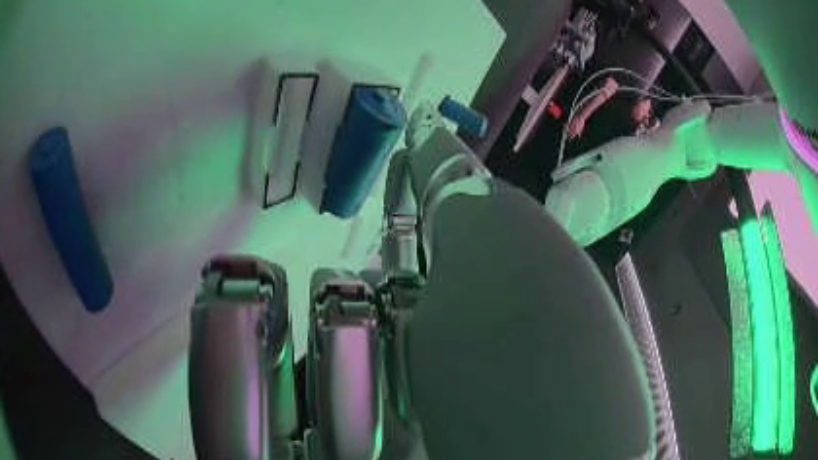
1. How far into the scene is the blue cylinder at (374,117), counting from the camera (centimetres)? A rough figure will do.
Somewhere near 11cm.
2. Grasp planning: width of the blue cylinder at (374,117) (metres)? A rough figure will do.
Looks like 0.03m.
